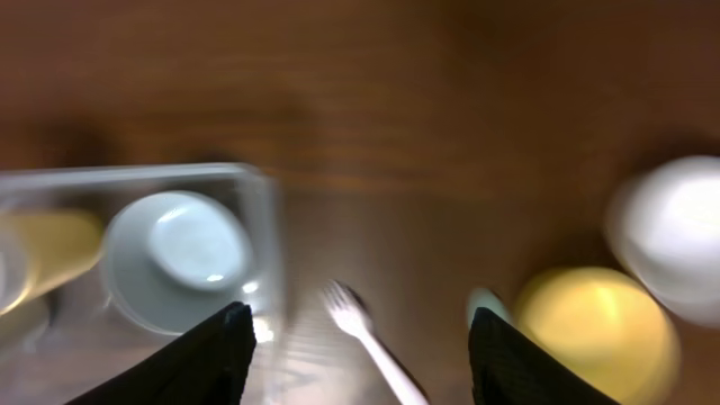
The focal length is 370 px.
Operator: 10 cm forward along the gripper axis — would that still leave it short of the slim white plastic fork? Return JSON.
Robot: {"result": true}
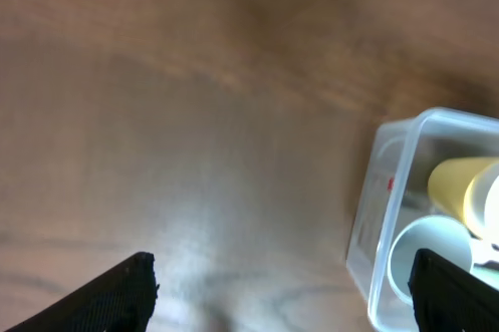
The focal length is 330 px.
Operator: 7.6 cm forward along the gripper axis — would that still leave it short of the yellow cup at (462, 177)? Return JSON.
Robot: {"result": true}
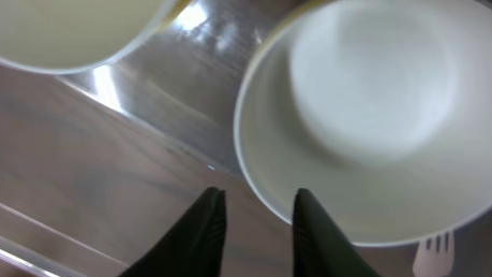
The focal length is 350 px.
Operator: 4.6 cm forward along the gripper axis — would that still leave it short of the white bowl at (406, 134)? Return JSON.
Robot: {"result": true}
